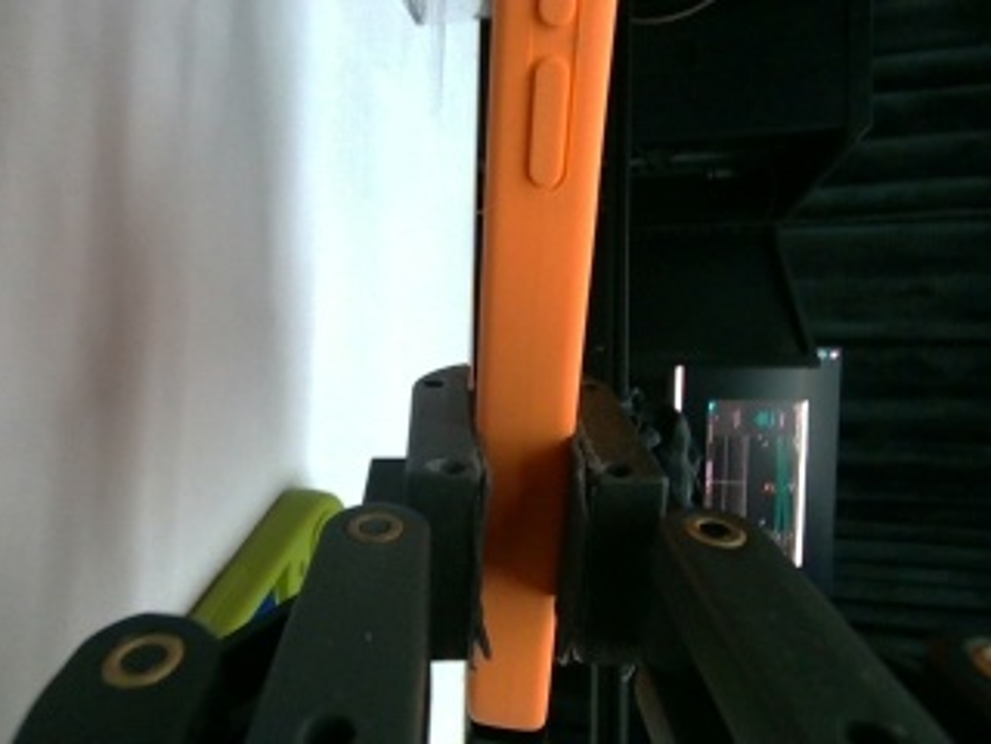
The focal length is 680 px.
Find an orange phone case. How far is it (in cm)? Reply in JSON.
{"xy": [552, 35], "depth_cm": 6.9}
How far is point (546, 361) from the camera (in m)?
0.08
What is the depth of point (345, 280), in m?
0.24
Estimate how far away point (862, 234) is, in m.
1.78
